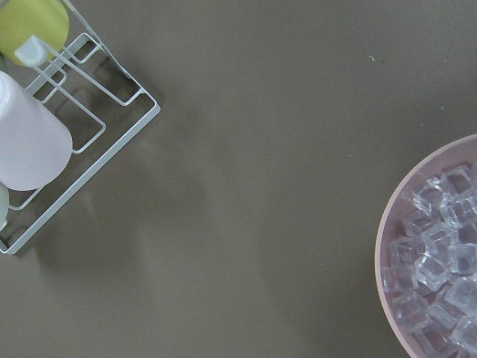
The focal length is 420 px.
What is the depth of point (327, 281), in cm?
39.9
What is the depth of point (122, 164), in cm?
45.6
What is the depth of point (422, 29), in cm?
42.9
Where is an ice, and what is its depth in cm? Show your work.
Location: (466, 294)
Edges: (458, 309), (475, 283)
Size in the image = √((475 − 458)² + (309 − 283)²) = 31 px
True size ≈ 2.3 cm
Distance from the camera = focal length × true size / size in the image = 420 × 2.3 / 31 = 31.2 cm
